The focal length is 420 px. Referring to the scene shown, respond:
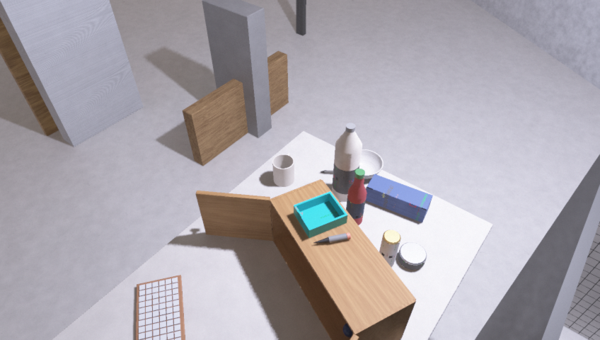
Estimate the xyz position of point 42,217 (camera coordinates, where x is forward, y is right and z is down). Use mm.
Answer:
(2458, -1496, 278)

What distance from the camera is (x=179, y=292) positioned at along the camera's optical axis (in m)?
1.245

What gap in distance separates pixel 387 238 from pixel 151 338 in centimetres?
71.2

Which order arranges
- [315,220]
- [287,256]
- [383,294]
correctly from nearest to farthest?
[383,294] < [315,220] < [287,256]

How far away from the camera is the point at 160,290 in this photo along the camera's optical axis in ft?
4.085

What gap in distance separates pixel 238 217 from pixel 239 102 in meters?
1.577

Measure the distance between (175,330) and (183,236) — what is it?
33.0 cm

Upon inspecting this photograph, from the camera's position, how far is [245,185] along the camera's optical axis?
5.153 feet

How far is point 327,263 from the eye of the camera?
3.576ft

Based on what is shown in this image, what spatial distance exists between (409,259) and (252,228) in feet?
1.640

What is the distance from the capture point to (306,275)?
1.290 m

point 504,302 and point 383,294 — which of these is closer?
point 383,294

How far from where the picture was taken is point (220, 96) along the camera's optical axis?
8.527 feet

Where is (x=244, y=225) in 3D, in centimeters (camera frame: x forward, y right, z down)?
(134.7, -17.7, 17.7)

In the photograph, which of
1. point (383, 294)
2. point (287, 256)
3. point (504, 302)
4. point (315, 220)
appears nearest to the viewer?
point (383, 294)

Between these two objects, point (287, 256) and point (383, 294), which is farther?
point (287, 256)

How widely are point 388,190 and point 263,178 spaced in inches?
18.41

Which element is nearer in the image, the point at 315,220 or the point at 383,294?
the point at 383,294

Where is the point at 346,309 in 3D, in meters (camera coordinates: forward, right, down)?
(1.001, 0.110, 0.330)

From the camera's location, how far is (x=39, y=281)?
2163 millimetres

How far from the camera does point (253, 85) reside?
8.697 ft

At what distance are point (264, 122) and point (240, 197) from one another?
5.688 feet

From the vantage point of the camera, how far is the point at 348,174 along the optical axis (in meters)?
1.415
